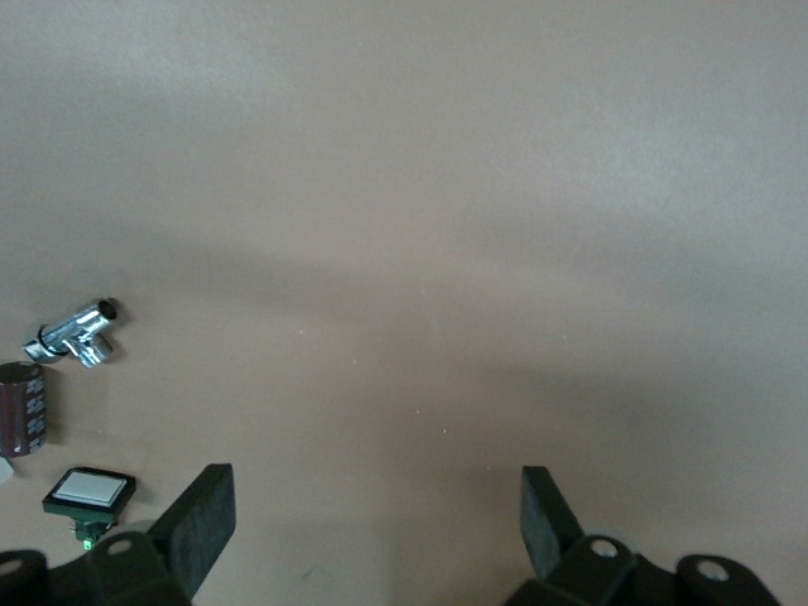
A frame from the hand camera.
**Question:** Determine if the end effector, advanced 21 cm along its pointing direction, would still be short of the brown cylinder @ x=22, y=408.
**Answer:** nope

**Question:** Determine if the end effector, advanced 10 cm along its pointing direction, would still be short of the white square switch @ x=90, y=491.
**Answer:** yep

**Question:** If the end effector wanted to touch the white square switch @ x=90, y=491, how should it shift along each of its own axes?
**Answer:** It's 222 mm to the left, 88 mm down and 182 mm forward.

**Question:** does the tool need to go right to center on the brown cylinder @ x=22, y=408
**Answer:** nope

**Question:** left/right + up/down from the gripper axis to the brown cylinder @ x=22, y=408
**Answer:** The sideways and vertical offset from the gripper's axis to the brown cylinder @ x=22, y=408 is 253 mm to the left and 20 mm down.

